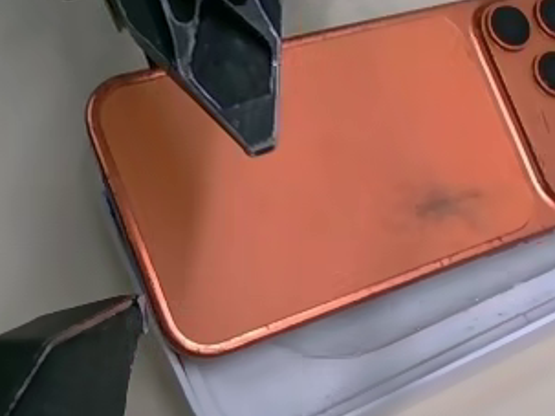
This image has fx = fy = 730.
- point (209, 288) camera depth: 17cm
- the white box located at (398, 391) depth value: 19cm
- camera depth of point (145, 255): 17cm
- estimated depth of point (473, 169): 19cm
